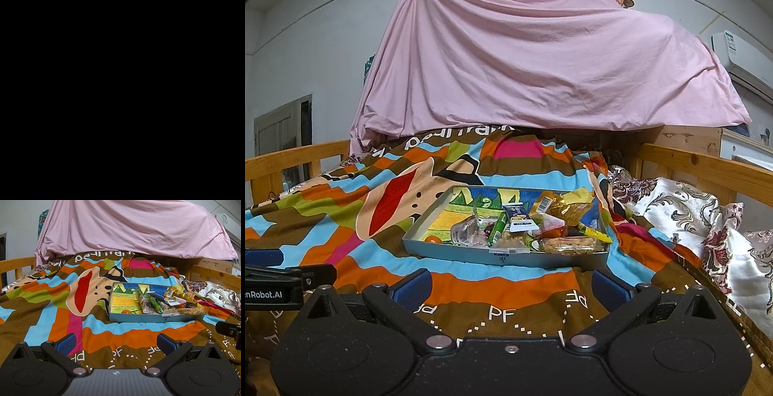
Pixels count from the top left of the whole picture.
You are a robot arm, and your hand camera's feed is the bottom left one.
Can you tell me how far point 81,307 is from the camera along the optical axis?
0.42 metres

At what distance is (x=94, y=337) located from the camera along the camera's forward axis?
0.912ft

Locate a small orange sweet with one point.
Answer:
[126,311]

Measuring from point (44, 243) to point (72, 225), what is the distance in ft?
0.90

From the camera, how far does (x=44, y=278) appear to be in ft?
1.57

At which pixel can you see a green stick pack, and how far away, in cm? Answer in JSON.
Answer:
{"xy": [156, 303], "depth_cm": 43.9}

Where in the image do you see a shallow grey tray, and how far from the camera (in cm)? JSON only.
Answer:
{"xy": [133, 318], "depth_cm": 38.4}

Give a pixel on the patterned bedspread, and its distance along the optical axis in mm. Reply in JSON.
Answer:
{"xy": [48, 304], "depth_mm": 318}

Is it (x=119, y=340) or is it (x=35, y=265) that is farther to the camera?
(x=35, y=265)

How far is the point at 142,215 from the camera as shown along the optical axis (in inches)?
29.26

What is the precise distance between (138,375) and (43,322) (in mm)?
297

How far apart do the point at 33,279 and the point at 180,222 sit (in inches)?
37.18

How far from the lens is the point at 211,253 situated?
2.245 ft

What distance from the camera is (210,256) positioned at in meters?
0.69

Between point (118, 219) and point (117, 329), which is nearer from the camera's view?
point (117, 329)

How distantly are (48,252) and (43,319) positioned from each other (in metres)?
0.64

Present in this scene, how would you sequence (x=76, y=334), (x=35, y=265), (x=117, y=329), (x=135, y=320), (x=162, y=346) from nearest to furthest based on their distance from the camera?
(x=162, y=346)
(x=76, y=334)
(x=117, y=329)
(x=135, y=320)
(x=35, y=265)

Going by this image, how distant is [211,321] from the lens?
0.38 metres

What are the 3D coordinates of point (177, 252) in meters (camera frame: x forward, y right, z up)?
(0.753, 0.382, 0.310)

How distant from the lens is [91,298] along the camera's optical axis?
489 mm

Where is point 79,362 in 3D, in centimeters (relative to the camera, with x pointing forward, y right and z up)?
(18.2, -6.8, -10.7)
